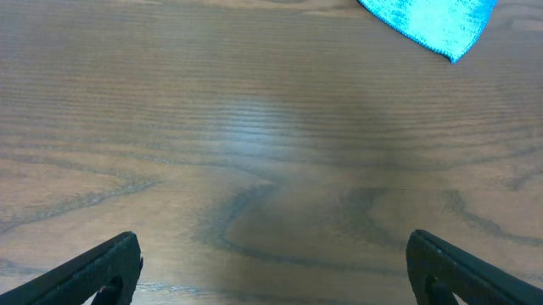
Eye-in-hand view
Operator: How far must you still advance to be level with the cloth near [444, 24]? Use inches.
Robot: 8.7
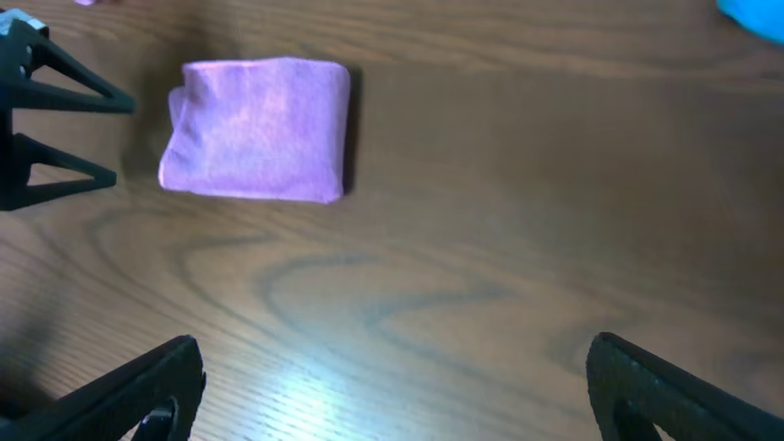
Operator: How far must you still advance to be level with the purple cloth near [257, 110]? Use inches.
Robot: 10.5
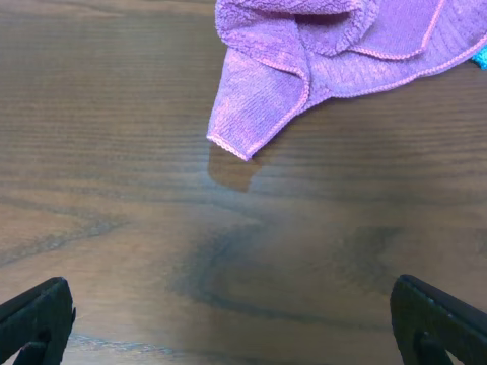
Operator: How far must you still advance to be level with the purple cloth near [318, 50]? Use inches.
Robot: 7.2
